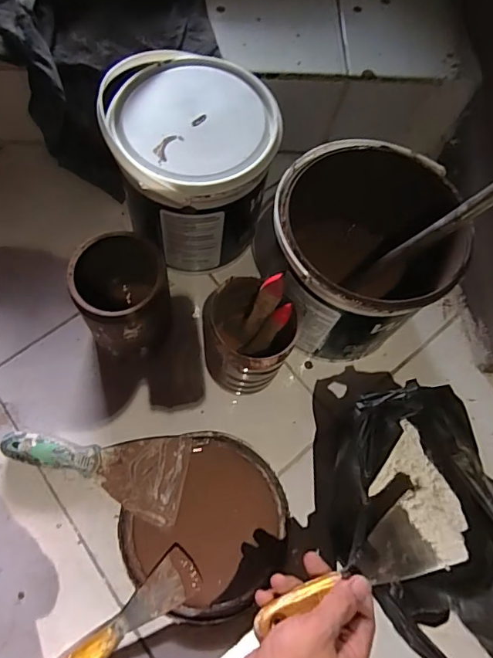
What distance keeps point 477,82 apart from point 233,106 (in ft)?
1.142

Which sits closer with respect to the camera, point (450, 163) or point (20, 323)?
point (20, 323)

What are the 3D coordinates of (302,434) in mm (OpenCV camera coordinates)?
(63, 123, 570)

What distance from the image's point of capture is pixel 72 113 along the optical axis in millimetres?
561

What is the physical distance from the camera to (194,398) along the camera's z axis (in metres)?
0.564

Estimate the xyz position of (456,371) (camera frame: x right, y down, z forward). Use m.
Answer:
(0.259, 0.050, 0.616)

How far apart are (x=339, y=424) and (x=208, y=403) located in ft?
0.517

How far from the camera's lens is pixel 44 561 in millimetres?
497

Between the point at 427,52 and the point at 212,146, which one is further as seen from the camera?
the point at 427,52

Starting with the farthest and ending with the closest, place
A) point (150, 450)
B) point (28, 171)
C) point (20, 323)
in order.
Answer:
point (28, 171) > point (20, 323) > point (150, 450)

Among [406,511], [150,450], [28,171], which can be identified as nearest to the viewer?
[406,511]

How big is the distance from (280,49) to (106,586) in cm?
68.4

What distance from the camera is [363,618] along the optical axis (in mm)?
401

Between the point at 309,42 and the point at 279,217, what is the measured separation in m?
0.328

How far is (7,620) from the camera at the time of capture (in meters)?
0.476

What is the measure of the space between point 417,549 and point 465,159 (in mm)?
513

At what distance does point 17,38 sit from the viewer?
0.537 meters

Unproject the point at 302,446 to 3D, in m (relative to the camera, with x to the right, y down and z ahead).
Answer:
(0.063, 0.136, 0.564)

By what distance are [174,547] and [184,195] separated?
14.23 inches

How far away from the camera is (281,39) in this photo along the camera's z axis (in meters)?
0.617

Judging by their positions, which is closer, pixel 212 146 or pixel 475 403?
pixel 212 146

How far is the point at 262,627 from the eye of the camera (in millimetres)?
386

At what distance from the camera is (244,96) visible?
1.615ft
